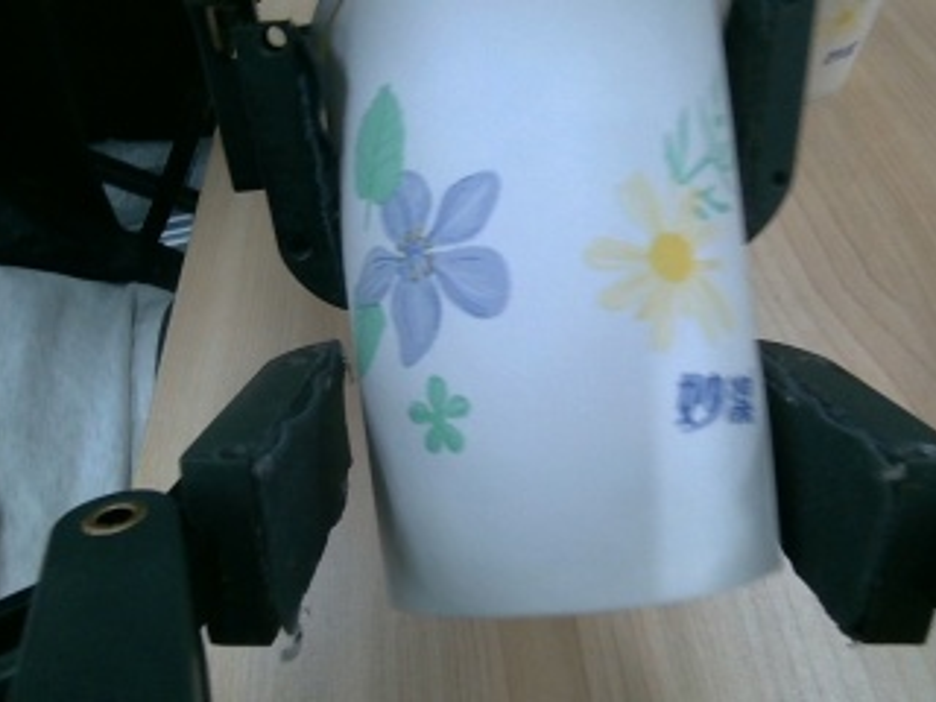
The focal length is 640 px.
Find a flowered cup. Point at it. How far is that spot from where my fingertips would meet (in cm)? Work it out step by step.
Where the fingertips would meet: at (540, 387), depth ≈ 11.2 cm
Flowered cup: at (539, 206), depth ≈ 6.7 cm
Forward = object depth - fingertip depth = 6.7 - 11.2 = -4.5 cm
Right of the fingertips ≈ -0.4 cm
Down from the fingertips ≈ -2.2 cm
Straight-line distance = √(forward² + right² + down²) = √((-4.5)² + (-0.4)² + (-2.2)²) = 5.0 cm
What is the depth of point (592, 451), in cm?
6.6
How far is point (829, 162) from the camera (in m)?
0.243
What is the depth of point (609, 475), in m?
0.067
